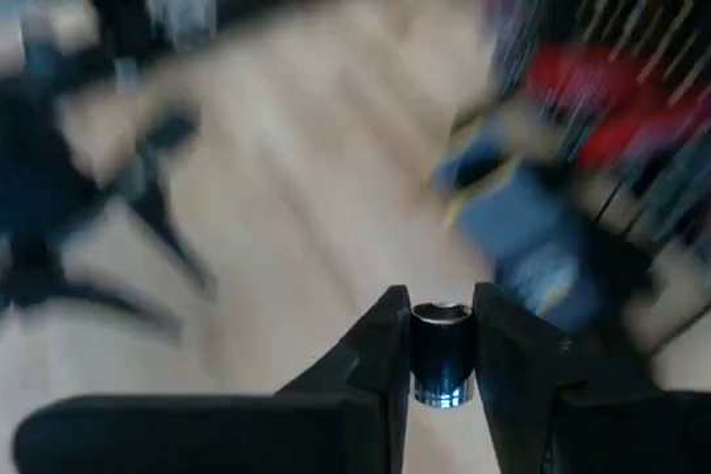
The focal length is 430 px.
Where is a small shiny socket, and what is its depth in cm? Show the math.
Pixel: (444, 323)
Edges: (443, 303), (443, 407)
Apparent span = 407 - 303 = 104 px
Actual span ≈ 2.3 cm
Distance from the camera = focal length * actual span / apparent span = 430 * 2.3 / 104 = 9.5 cm
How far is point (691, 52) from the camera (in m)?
0.232
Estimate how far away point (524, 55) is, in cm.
29.3
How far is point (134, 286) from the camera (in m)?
0.358
